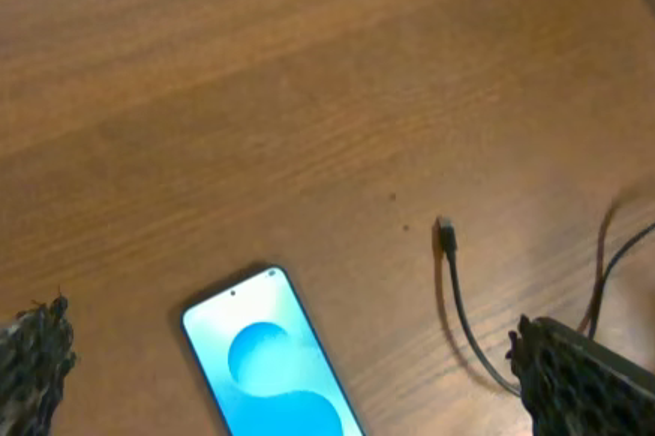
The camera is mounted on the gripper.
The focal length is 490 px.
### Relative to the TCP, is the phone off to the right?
no

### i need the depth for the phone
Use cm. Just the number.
30.7

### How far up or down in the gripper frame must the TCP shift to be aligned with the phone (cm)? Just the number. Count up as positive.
-17.4

